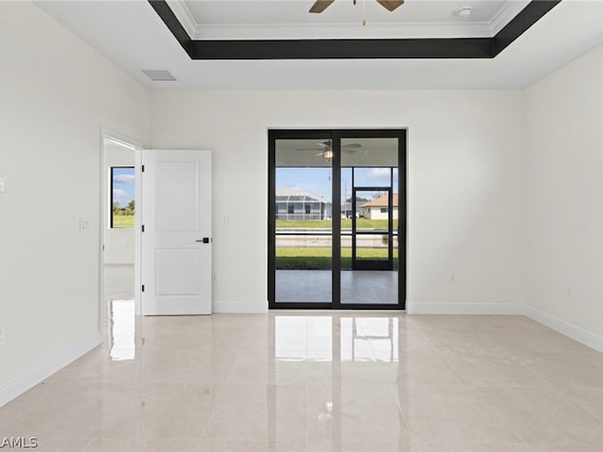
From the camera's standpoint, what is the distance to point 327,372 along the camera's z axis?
10.0 ft

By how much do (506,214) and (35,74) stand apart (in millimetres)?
5071

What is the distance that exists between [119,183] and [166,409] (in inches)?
308

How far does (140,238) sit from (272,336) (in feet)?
7.00

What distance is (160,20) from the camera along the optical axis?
3.13m

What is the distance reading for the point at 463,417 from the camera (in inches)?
94.1

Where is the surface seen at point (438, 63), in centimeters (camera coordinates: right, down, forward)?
(140, -166, 398)

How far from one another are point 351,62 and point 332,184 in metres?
1.58

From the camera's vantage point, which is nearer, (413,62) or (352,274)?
(413,62)

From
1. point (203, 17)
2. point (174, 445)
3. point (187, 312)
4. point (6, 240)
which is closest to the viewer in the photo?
point (174, 445)

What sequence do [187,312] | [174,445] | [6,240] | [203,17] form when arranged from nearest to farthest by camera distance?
1. [174,445]
2. [6,240]
3. [203,17]
4. [187,312]

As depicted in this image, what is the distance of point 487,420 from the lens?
7.73ft

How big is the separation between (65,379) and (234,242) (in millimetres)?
2417

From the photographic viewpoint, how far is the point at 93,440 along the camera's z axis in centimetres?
214

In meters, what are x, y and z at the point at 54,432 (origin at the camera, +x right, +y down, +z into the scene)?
(-1.41, 1.18, 2.23)

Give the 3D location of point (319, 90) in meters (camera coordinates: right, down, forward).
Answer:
(0.22, -1.69, 4.88)

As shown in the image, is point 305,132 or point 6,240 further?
point 305,132

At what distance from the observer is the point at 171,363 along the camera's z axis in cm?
327

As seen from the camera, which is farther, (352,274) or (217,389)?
(352,274)

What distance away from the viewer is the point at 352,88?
15.7 ft

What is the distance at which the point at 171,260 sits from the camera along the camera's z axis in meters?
4.83

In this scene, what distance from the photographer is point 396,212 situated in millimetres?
5168

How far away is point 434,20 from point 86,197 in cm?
372
